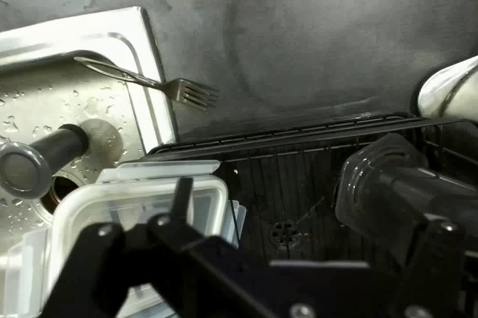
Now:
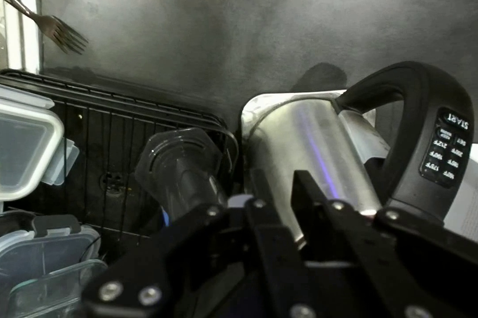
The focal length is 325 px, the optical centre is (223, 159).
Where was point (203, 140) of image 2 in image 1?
[402, 146]
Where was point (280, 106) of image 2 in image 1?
[471, 75]
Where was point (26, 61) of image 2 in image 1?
[161, 135]
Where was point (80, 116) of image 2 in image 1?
[235, 171]
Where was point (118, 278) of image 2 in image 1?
on the gripper
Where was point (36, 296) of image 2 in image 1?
out of view
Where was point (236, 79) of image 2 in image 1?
[397, 67]
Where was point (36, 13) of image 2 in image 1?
[160, 82]
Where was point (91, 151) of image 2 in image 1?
[254, 206]
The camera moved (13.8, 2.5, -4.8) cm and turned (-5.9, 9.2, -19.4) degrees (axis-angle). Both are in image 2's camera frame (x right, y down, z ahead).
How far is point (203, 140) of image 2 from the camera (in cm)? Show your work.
Same point in image 1: (402, 146)
Lens distortion: small
Corrected for the turn = (402, 146) rotated by (5.9, -9.2, 19.4) degrees = (340, 163)
Shift in x = 340 - 203 = 137 px
Pixels from centre = 340 - 223 = 117 px
Depth = (focal length × move right - pixels from centre × move ahead) / shift = (325 × 13.8 - 117 × (-4.8)) / 137 = (4485 - (-561.6)) / 137 = 5046.6 / 137 = 36.8 cm
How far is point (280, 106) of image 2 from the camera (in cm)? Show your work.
Same point in image 1: (471, 75)
Lens distortion: small
Corrected for the turn = (471, 75) rotated by (5.9, -9.2, 19.4) degrees = (418, 122)
Shift in x = 418 - 280 = 138 px
Pixels from centre = 418 - 223 = 195 px
Depth = (focal length × move right - pixels from centre × move ahead) / shift = (325 × 13.8 - 195 × (-4.8)) / 138 = (4485 - (-936)) / 138 = 5421 / 138 = 39.3 cm
